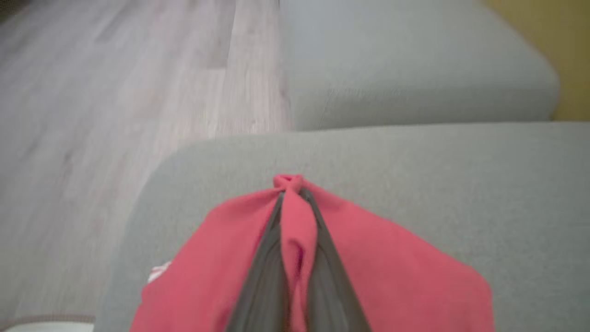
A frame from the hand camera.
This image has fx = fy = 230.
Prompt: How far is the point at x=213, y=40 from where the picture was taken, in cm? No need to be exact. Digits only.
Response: 111

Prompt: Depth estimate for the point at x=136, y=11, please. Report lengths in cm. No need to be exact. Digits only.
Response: 129

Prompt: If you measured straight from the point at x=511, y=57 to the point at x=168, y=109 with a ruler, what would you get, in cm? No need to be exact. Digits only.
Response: 101

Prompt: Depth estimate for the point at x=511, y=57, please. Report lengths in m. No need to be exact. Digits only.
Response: 0.43

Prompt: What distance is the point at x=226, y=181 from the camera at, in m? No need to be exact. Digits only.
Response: 0.26

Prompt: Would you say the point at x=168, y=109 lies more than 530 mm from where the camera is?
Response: Yes.

